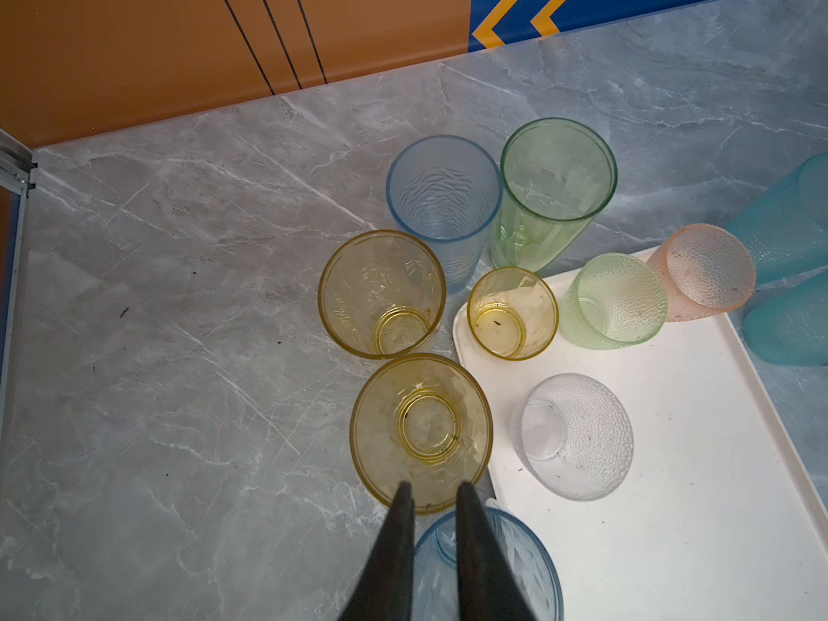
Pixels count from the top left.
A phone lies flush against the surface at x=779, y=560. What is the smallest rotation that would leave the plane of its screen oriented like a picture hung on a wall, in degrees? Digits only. 90
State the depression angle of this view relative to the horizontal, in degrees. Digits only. 73
